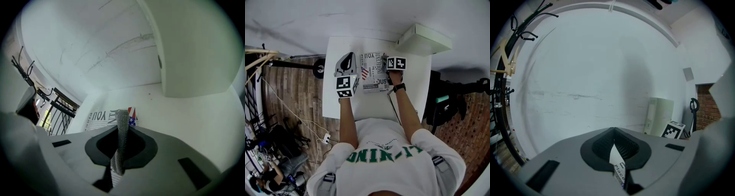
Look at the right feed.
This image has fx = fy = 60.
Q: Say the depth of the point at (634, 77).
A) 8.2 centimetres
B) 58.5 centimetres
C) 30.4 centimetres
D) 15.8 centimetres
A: C) 30.4 centimetres
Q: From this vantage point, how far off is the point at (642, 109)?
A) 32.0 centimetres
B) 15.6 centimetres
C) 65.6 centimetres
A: A) 32.0 centimetres
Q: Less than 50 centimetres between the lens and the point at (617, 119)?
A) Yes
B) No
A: A) Yes
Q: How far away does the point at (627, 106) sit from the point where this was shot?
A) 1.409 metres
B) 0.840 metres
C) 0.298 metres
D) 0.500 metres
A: C) 0.298 metres
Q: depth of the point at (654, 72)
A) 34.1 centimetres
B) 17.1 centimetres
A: A) 34.1 centimetres
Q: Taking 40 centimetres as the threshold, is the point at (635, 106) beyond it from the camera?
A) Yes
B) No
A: B) No
